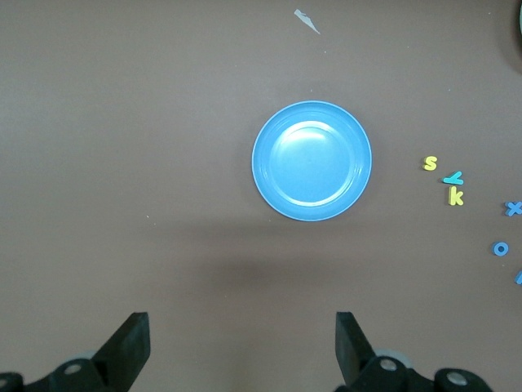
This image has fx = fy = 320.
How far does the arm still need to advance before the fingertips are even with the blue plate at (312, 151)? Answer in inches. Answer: 15.0in
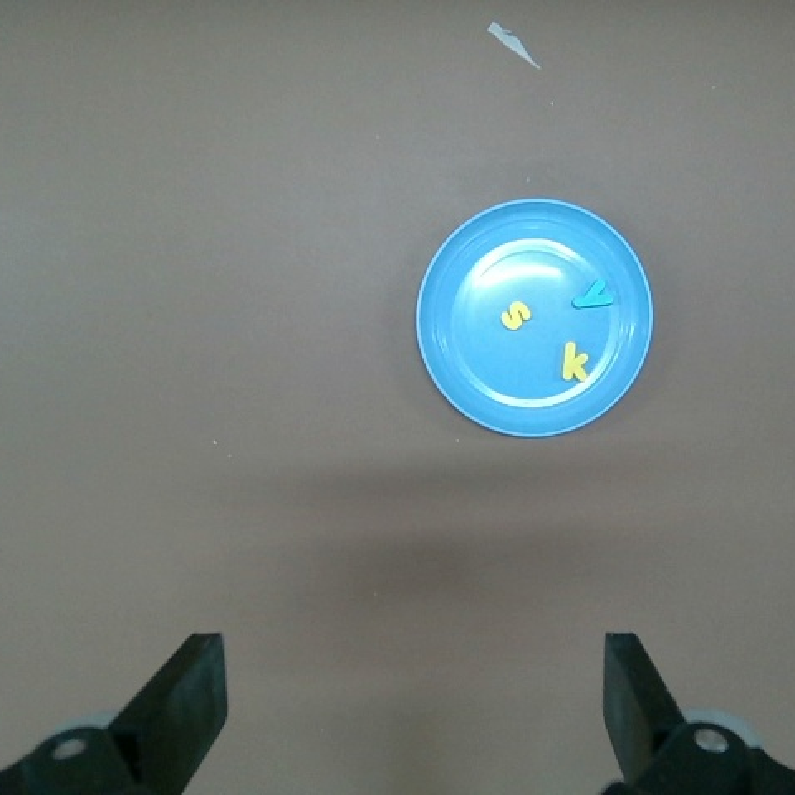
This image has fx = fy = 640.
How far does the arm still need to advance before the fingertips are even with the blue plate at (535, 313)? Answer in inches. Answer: 15.6in
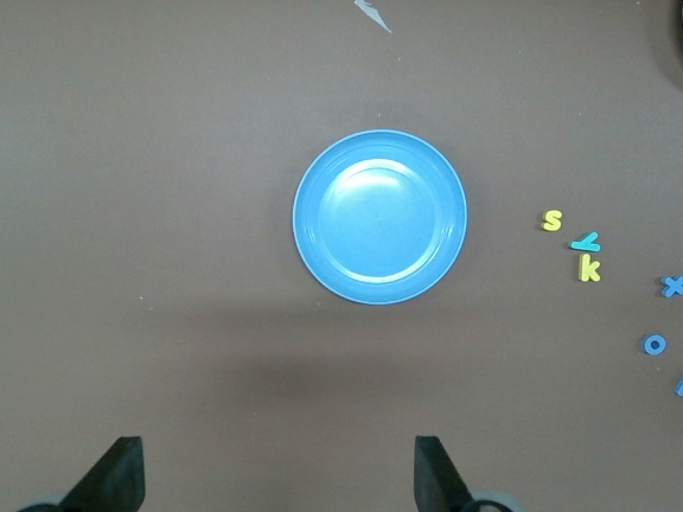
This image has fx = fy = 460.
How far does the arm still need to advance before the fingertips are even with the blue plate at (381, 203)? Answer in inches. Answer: 15.0in
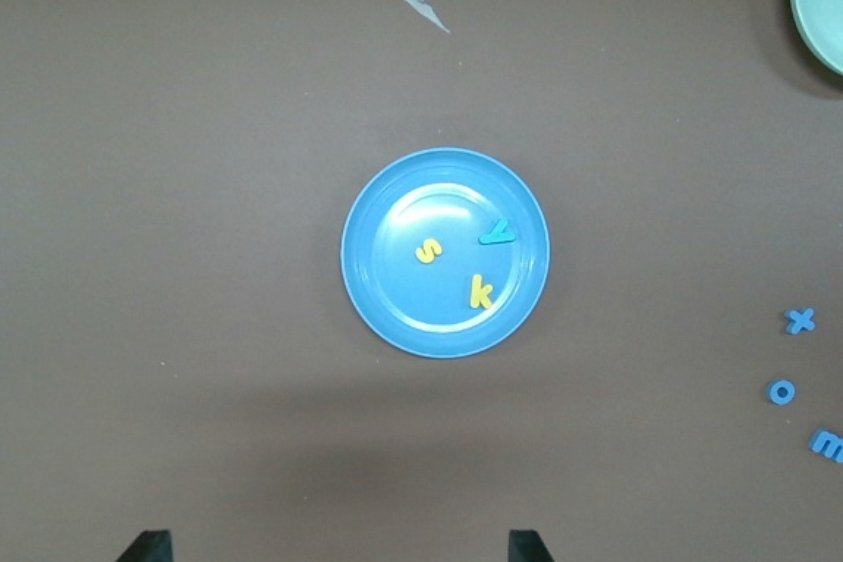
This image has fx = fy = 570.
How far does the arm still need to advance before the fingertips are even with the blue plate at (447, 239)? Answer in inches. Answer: 15.7in
